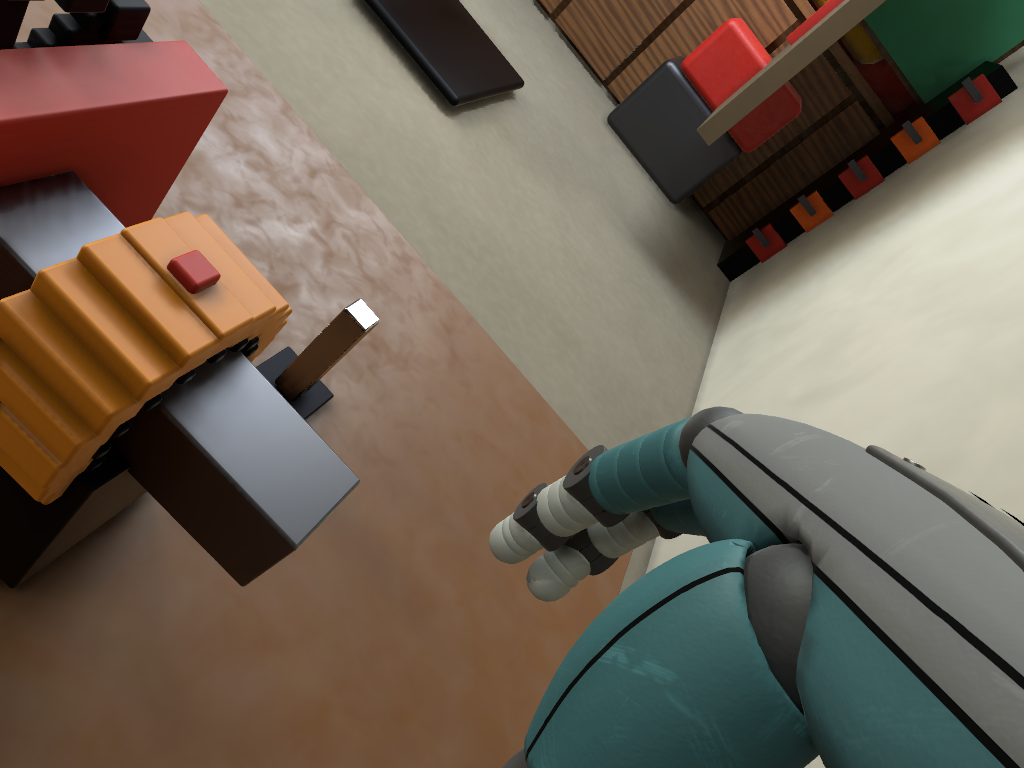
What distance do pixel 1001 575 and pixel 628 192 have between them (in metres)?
4.259

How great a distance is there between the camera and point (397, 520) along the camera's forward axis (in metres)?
0.604

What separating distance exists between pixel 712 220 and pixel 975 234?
2615 millimetres

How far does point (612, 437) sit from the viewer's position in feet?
8.319

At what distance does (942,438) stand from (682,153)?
3117 mm

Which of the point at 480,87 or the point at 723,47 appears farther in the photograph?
the point at 723,47

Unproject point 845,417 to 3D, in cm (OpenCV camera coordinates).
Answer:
(104.7, 10.5, 215.1)

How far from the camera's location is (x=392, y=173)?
7.895 ft

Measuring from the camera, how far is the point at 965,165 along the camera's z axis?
3.238 m

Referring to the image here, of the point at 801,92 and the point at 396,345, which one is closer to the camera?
the point at 396,345

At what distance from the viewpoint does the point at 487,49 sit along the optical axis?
3.414m

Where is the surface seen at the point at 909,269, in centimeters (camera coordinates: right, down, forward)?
(157.9, -45.5, 272.3)

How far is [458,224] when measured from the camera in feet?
8.342

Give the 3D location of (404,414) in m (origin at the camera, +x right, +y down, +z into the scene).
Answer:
(-0.106, 0.030, 0.677)

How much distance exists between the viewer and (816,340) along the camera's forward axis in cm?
280.3

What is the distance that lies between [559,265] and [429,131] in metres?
0.763

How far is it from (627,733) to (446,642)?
538 mm

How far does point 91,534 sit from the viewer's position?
1.413 ft

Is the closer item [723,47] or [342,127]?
[342,127]

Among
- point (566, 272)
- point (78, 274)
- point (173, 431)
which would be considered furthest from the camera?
point (566, 272)

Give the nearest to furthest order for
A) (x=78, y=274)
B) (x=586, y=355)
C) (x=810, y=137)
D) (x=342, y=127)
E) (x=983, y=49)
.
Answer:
(x=78, y=274)
(x=342, y=127)
(x=586, y=355)
(x=983, y=49)
(x=810, y=137)

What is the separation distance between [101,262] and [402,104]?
2672 mm

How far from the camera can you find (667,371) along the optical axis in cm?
317.9
